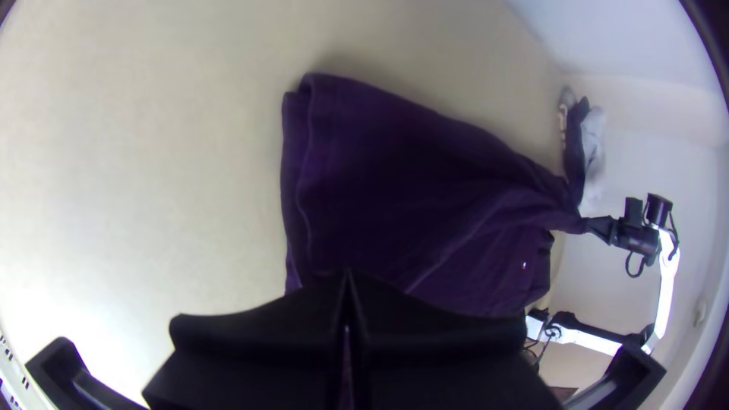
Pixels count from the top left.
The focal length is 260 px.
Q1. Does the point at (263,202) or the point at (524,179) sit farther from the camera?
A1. Probably the point at (524,179).

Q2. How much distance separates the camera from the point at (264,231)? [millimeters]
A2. Looks like 169 millimeters.

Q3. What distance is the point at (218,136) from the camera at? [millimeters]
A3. Its depth is about 143 millimeters.

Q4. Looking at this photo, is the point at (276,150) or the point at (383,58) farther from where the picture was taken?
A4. The more distant is the point at (383,58).

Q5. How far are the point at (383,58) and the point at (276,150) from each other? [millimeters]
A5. About 118 millimeters.

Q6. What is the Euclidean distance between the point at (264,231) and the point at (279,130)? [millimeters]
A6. ~67 millimeters

